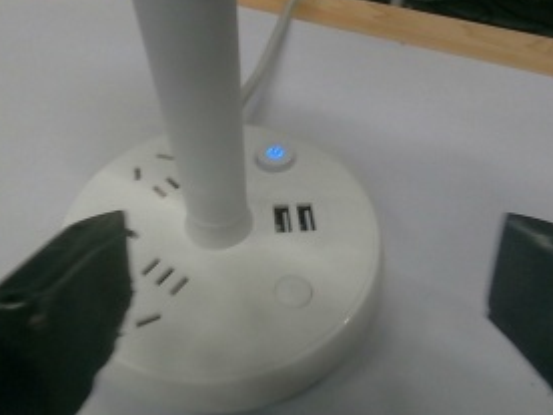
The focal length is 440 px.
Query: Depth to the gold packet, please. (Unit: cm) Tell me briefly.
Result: I don't see any gold packet in this image.
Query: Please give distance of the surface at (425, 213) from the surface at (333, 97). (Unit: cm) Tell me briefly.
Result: Just about 9.6 cm.
